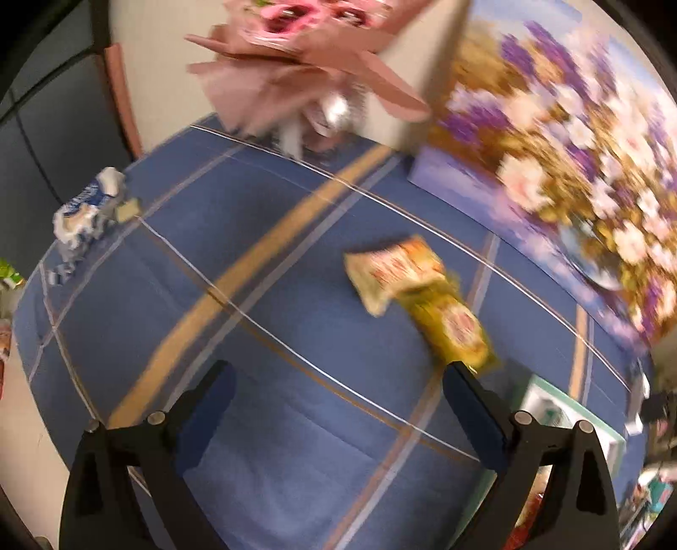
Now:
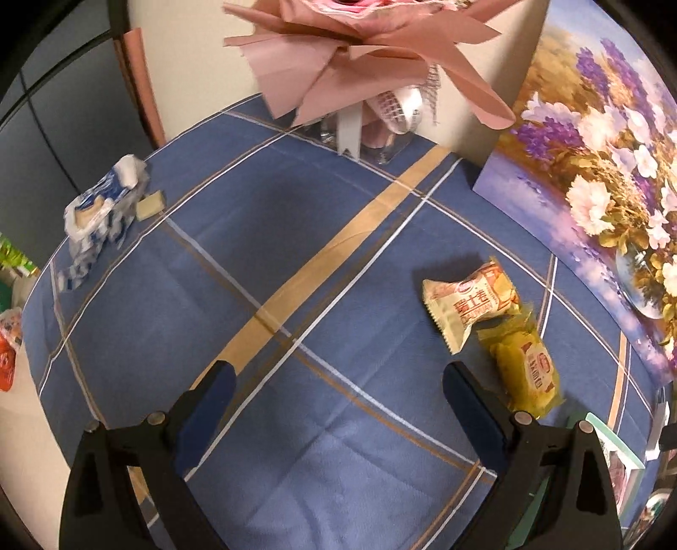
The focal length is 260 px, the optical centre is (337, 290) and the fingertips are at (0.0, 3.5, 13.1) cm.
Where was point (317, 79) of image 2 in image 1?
[258, 97]
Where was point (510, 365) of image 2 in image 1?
[431, 324]
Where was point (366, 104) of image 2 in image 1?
[302, 114]
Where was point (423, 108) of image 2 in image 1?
[349, 112]
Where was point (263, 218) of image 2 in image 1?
[219, 216]
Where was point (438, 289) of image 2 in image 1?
[356, 260]
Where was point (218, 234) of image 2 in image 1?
[184, 231]
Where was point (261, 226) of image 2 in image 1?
[217, 222]
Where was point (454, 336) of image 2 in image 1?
[375, 300]
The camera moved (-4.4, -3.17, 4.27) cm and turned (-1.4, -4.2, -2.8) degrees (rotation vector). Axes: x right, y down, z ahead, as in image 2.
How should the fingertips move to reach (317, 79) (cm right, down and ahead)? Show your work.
In image 1: (258, 97)
Lens distortion: too large to triangulate
Estimated depth ~ 20.2 cm
Right of the camera ~ -2.0 cm
Down from the camera ~ -21.7 cm
From the fingertips = (right, down, depth) - fingertips = (-2.0, -21.7, 20.2) - (0.0, 3.5, 13.1) = (-2.0, -25.2, 7.1) cm
Between the fingers? no
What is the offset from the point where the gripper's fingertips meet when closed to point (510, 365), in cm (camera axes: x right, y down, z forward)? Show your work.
In image 1: (431, 324)
Lens distortion: too large to triangulate
Estimated depth ~ 17.3 cm
Right of the camera ~ 14.3 cm
Down from the camera ~ 6.2 cm
From the fingertips = (right, down, depth) - fingertips = (14.3, 6.2, 17.3) - (0.0, 3.5, 13.1) = (14.3, 2.7, 4.2) cm
Between the fingers? no
